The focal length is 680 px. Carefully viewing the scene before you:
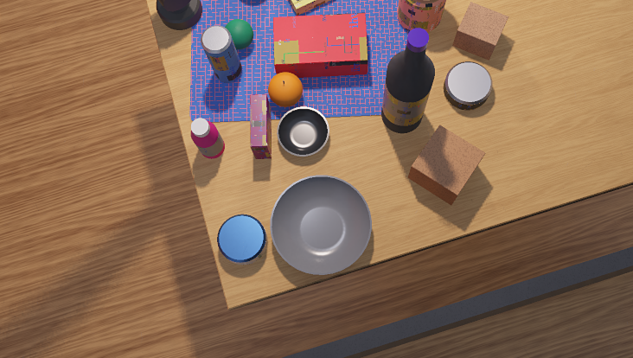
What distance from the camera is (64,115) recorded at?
6.673 feet

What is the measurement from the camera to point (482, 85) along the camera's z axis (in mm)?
1218

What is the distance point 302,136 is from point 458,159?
287mm

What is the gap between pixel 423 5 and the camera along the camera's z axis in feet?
3.890

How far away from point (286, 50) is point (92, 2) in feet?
3.831

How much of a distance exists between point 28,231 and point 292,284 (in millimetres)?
1100

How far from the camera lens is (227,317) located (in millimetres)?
1851

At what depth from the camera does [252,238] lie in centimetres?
116.2

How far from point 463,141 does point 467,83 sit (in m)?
0.131

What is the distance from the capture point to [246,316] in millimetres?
1850

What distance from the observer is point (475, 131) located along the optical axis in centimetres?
123.2

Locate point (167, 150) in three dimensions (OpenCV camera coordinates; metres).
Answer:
(-0.439, -0.085, 1.990)

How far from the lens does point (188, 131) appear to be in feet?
4.125

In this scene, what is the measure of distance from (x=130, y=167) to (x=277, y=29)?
3.008ft

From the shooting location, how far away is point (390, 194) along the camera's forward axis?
120.8 centimetres

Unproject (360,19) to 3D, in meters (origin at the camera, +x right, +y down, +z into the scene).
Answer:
(0.080, -0.290, 1.231)

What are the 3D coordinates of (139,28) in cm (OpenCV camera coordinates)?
(-54.8, -46.5, 210.0)
